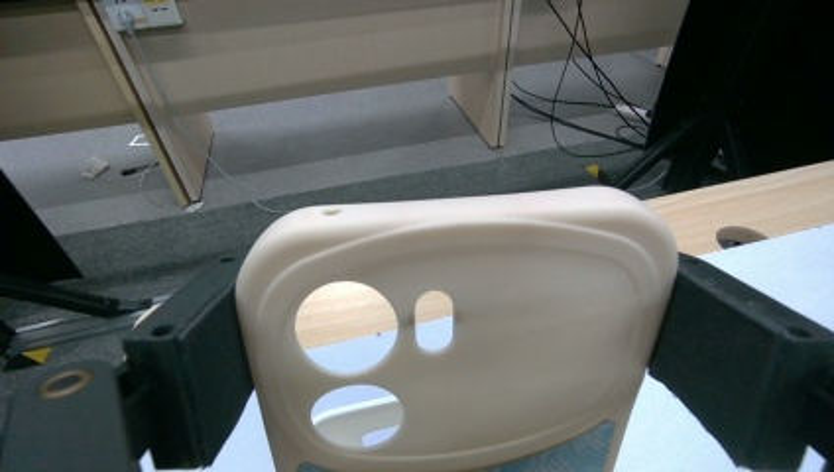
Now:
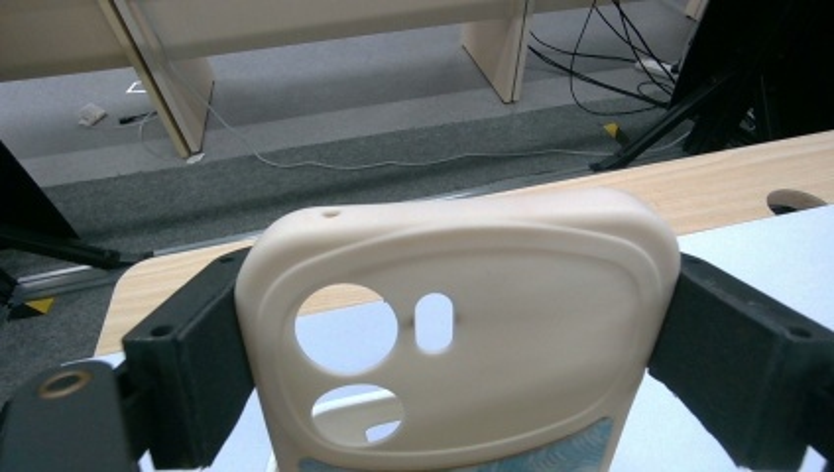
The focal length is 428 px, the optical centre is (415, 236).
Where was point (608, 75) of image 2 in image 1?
[588, 120]
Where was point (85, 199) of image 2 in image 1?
[86, 249]
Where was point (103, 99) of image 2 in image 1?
[106, 152]
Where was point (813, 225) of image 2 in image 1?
[754, 257]
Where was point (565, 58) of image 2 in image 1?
[546, 105]
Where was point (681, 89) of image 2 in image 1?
[655, 132]
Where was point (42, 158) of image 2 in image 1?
[45, 210]
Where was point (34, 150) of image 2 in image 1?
[38, 202]
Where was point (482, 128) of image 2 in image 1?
[471, 172]
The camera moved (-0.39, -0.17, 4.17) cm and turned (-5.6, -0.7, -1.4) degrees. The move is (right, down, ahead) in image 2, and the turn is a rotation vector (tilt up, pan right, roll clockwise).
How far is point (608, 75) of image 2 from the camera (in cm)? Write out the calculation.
Same point in image 1: (588, 120)
Lens distortion: small
With the camera's turn undone = (588, 120) rotated by (5.6, 0.7, 1.4) degrees = (603, 78)
Parallax in x = 603 − 608 = -5 px, too small to triangulate
Estimated depth ≈ 179.6 cm
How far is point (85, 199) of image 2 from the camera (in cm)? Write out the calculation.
Same point in image 1: (86, 249)
Lens distortion: small
With the camera's turn undone = (86, 249) rotated by (5.6, 0.7, 1.4) degrees = (94, 199)
Parallax in x = 94 − 85 = 9 px, too small to triangulate
Estimated depth ≈ 139.6 cm
